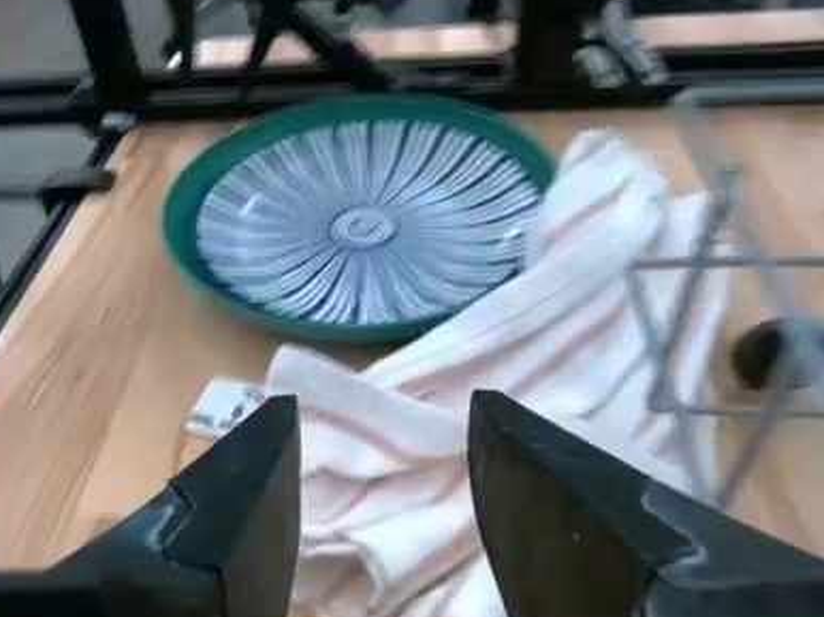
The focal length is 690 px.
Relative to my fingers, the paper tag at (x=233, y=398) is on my left.
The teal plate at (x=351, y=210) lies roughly 33.5 centimetres from the fingertips.
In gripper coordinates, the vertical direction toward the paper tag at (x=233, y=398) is down.
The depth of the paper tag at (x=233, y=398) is 36.6 centimetres.
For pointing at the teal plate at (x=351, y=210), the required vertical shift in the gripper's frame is down.
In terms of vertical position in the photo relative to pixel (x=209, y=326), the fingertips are further down.
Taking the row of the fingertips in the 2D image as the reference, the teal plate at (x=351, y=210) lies above it.
